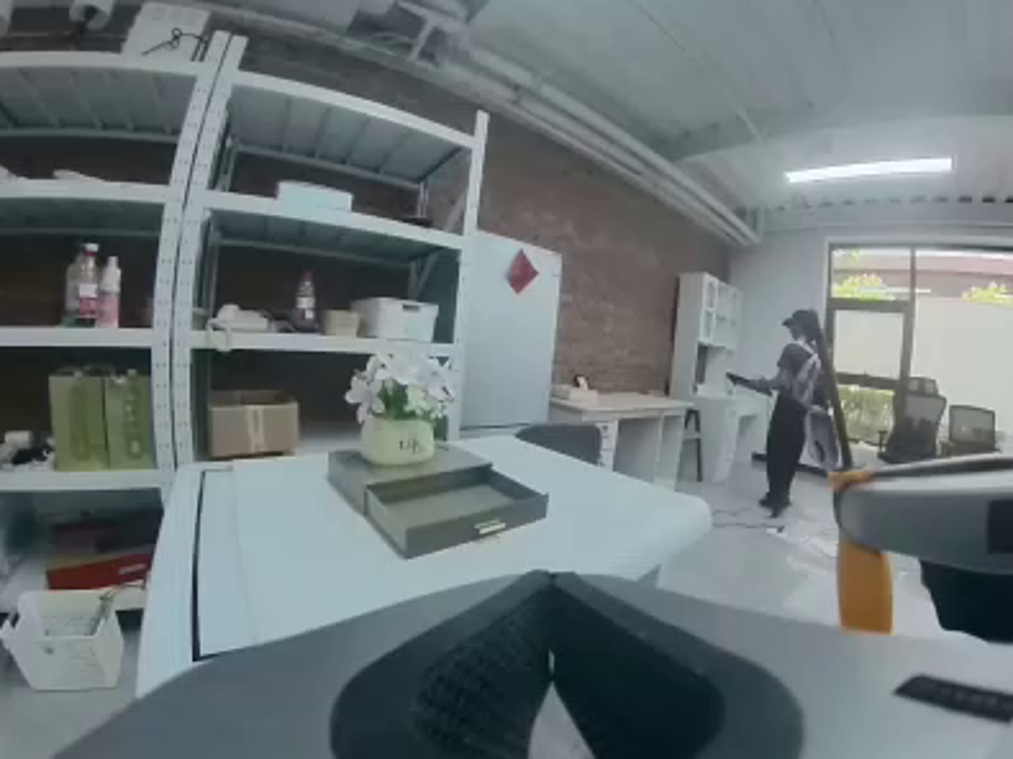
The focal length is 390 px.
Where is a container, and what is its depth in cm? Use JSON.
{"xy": [385, 319], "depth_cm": 130.5}
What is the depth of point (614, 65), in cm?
205.6
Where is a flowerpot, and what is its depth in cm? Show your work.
Location: (391, 442)
Edge pixels: (360, 441), (434, 441)
Apparent size = 434 - 360 = 74 px
True size ≈ 12.4 cm
Distance = focal length · true size / apparent size = 390 · 12.4 / 74 = 65.4 cm
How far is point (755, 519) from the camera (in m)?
2.57
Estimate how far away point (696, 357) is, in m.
3.48
